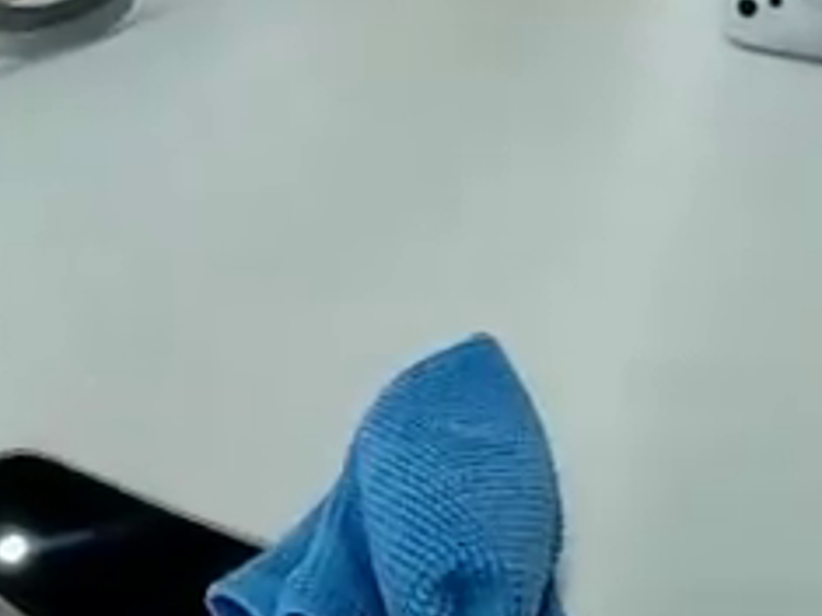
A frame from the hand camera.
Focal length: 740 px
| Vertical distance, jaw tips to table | 0.8 inches |
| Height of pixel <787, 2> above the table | 1.4 inches |
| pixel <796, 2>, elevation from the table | 1.5 inches |
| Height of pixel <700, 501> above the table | 0.0 inches |
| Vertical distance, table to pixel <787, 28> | 0.8 inches |
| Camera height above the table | 5.3 inches |
